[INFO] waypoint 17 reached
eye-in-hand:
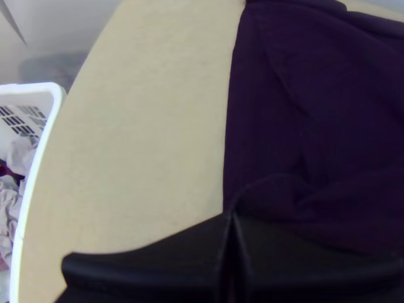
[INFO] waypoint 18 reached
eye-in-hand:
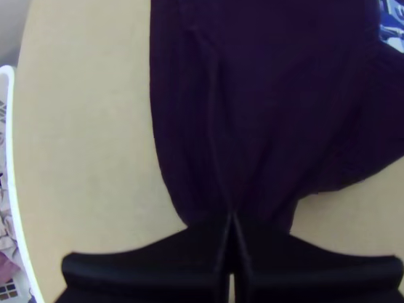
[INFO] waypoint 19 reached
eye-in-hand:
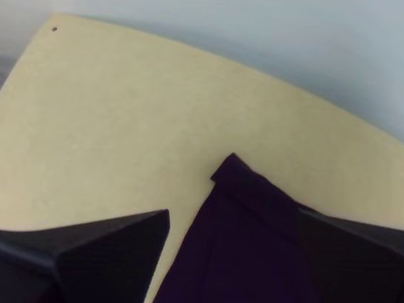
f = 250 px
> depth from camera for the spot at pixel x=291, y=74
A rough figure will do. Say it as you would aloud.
Twenty-eight centimetres.
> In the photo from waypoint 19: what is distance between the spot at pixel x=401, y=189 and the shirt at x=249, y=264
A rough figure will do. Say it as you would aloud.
Twenty-four centimetres.
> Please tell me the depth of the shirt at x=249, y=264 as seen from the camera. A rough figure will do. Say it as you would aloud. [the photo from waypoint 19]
Twenty centimetres.
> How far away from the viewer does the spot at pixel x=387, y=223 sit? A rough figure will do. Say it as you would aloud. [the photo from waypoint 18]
Twenty-two centimetres.
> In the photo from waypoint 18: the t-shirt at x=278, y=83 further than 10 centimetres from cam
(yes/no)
Yes.
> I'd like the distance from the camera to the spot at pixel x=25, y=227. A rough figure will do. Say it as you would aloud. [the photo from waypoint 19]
Nineteen centimetres.
